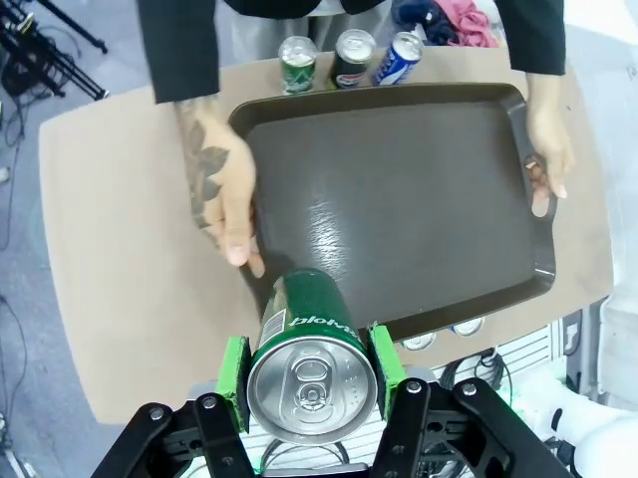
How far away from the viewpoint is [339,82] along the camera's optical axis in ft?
1.73

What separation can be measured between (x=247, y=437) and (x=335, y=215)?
0.60 m

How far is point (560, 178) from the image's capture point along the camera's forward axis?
14.75 inches

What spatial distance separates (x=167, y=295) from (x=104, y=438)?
1423 mm

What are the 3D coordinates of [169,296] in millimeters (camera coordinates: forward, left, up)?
(564, 245, -89)

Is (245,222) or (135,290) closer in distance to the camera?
(245,222)

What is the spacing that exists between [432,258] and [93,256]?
1.787 ft

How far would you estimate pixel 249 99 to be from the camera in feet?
1.88

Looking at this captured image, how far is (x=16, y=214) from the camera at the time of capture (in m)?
1.32

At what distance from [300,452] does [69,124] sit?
0.84m

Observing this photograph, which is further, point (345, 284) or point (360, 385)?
point (345, 284)

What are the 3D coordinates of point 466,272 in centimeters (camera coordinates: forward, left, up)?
(42.2, -18.6, -3.7)

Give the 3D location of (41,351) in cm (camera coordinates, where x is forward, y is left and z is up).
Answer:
(133.5, 134.1, -52.9)

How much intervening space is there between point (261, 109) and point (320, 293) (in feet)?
0.84

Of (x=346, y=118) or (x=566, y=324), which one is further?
(x=566, y=324)

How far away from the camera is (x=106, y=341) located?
0.55 meters

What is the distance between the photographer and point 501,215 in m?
0.43

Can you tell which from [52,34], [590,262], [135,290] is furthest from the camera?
[52,34]

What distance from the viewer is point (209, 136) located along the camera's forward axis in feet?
1.03

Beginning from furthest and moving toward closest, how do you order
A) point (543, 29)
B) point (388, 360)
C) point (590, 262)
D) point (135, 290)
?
1. point (590, 262)
2. point (135, 290)
3. point (543, 29)
4. point (388, 360)

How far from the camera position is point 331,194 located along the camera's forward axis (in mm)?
398

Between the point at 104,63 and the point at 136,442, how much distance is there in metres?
1.90

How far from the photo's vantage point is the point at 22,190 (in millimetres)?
1326
